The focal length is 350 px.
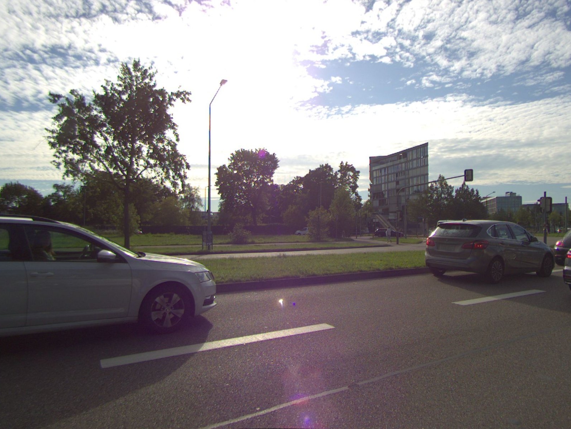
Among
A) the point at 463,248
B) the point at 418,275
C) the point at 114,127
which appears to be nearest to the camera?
the point at 463,248

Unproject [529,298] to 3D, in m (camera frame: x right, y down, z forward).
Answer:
(5.00, 1.66, 7.31)

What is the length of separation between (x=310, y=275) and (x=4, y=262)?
619cm

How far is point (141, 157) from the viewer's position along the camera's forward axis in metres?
20.8

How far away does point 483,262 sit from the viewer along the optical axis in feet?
28.9

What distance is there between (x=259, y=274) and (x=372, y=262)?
4.07 metres

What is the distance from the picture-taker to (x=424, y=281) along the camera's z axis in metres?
8.74

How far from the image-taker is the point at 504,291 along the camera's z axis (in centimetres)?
757

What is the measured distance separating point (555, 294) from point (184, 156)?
21.9 meters

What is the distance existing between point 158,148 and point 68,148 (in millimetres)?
4843

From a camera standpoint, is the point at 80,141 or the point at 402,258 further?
the point at 80,141

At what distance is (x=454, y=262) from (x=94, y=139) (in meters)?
19.6

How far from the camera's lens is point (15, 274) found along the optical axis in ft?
11.9

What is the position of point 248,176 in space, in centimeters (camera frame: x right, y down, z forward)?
(-842, -808, 7863)

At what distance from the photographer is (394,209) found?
115ft

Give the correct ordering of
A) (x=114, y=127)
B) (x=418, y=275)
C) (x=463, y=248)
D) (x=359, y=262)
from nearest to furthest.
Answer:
(x=463, y=248), (x=418, y=275), (x=359, y=262), (x=114, y=127)

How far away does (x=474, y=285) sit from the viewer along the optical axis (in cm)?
847

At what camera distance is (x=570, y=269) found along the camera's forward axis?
23.7ft

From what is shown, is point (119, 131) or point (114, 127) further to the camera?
point (119, 131)

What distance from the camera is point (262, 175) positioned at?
3111 inches

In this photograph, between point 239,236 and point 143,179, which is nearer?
point 143,179

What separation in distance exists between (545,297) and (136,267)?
25.3ft

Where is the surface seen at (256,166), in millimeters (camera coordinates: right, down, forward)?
(-6478, -10421, 78853)
